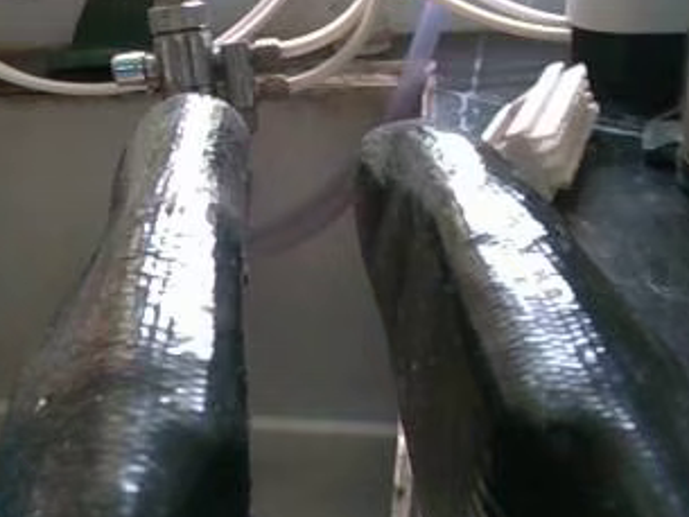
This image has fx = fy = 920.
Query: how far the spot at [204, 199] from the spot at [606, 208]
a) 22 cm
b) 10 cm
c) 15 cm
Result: a)
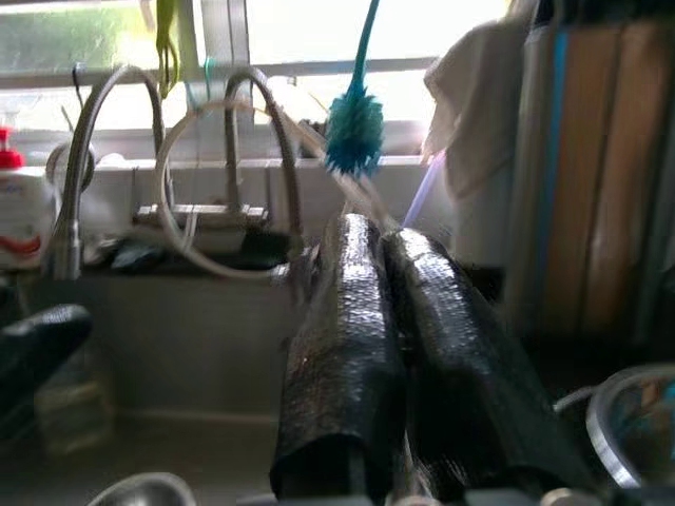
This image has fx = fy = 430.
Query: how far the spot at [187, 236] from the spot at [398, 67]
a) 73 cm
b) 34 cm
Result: b)
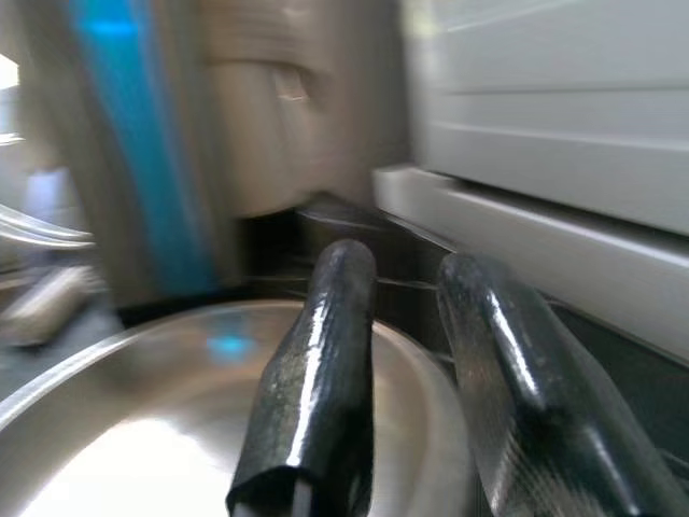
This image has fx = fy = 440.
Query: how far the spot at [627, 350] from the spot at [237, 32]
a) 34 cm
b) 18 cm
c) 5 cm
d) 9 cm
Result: a)
